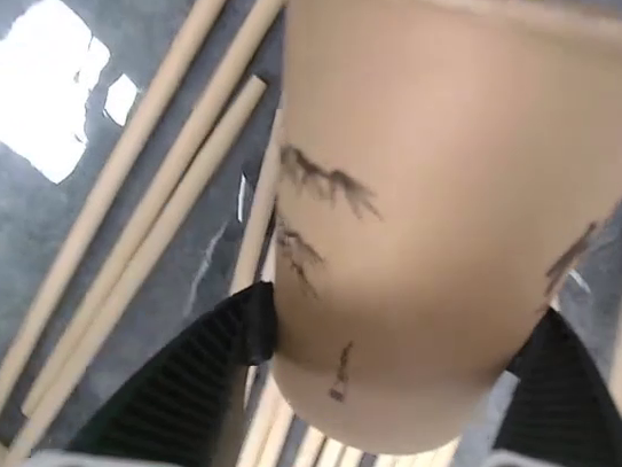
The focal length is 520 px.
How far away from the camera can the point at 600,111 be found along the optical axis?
0.066 m

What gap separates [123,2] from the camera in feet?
0.357

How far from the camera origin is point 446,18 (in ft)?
0.202

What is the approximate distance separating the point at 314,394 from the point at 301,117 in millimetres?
64

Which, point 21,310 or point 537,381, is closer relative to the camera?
point 537,381

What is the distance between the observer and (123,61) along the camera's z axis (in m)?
0.114

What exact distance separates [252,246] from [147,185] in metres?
0.029

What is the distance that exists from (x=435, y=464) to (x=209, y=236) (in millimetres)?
100

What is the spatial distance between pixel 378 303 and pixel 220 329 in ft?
0.118

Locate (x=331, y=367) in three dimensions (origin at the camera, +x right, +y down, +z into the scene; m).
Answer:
(0.004, 0.028, 0.109)

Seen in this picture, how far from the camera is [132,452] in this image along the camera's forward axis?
8.3 centimetres

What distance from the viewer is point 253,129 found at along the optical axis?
0.399ft

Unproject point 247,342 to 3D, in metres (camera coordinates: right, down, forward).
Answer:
(-0.014, 0.024, 0.113)

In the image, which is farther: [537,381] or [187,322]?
[187,322]

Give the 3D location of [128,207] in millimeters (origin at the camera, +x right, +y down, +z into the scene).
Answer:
(-45, -7, 130)

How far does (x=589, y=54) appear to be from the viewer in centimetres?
6.0

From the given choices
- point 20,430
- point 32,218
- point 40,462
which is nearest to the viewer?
point 40,462

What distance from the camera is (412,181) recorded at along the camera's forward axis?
0.076 m

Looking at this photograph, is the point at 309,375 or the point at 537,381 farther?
the point at 309,375

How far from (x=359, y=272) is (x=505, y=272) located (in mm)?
25

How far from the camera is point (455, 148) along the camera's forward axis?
7.1cm

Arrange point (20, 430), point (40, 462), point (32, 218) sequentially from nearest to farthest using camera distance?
point (40, 462), point (32, 218), point (20, 430)

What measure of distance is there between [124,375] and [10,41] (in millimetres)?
91
